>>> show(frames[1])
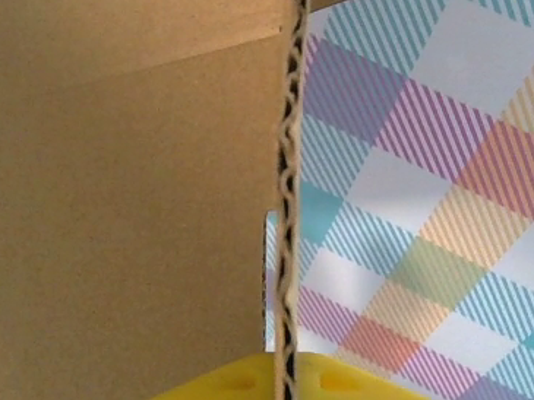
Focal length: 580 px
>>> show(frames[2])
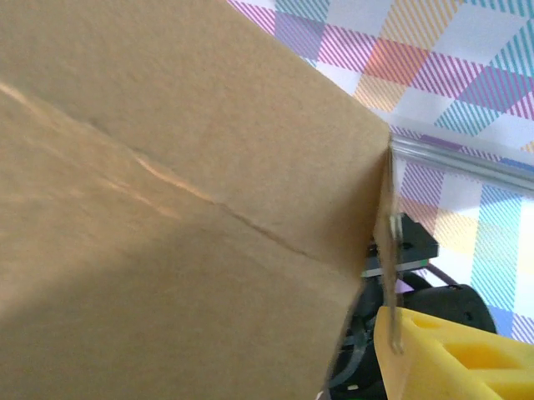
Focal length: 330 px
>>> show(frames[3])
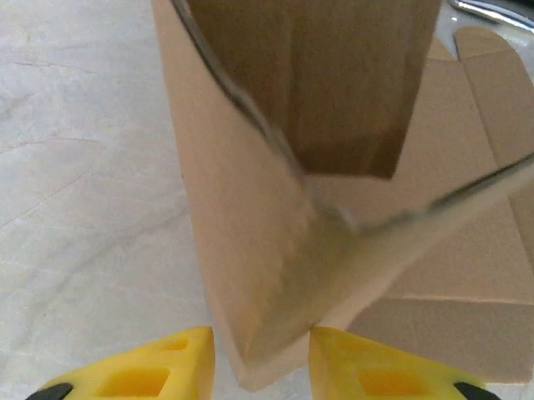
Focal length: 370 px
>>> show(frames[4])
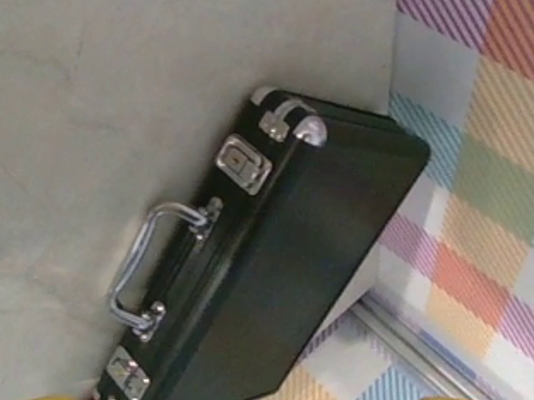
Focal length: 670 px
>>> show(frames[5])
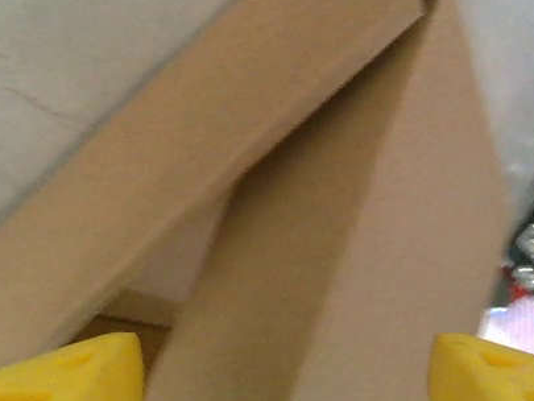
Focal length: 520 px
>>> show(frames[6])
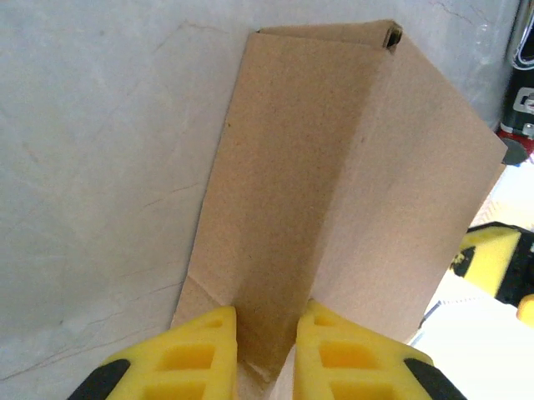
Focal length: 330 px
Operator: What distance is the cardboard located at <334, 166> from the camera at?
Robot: 6.9 cm
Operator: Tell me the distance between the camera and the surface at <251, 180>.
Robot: 8.3 cm
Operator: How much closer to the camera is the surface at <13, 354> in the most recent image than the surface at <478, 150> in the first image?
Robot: 45.7 cm
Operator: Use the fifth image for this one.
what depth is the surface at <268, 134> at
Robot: 10.8 cm
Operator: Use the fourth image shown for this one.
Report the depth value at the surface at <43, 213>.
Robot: 39.9 cm
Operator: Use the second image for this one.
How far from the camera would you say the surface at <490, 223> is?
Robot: 71.1 cm
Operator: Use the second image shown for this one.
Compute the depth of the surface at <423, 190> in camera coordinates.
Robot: 73.7 cm
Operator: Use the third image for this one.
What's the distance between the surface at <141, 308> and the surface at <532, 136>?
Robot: 26.6 cm
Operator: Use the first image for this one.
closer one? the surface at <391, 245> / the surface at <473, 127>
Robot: the surface at <473, 127>
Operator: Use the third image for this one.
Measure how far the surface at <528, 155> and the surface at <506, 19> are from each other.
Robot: 14.8 cm
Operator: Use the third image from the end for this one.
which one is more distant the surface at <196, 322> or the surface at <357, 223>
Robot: the surface at <357, 223>
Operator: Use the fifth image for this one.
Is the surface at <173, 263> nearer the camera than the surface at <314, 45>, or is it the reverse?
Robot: the surface at <314, 45>
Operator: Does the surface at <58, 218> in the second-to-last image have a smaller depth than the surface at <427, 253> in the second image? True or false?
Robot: true
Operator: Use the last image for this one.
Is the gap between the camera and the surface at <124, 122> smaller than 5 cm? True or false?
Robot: false
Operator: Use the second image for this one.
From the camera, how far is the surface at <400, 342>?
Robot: 7.8 cm
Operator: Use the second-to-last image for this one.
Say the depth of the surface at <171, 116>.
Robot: 12.3 cm
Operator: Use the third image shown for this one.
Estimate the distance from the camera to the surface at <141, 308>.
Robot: 17.5 cm
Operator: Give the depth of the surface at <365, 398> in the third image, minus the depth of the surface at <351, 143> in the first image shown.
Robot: -52.6 cm
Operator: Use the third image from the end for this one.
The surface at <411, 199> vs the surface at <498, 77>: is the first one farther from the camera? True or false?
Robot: true
